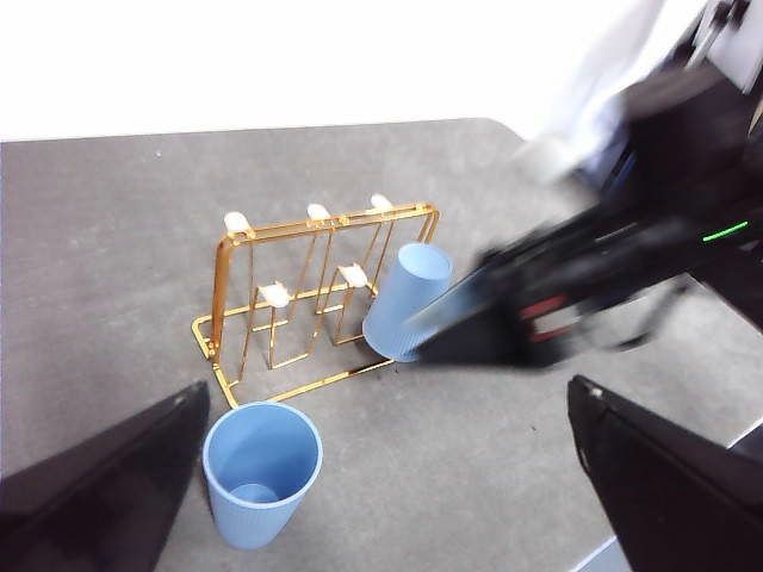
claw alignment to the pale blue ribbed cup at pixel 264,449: left: 10.4 centimetres; down: 21.1 centimetres
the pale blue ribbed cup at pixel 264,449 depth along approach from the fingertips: 25.7 centimetres
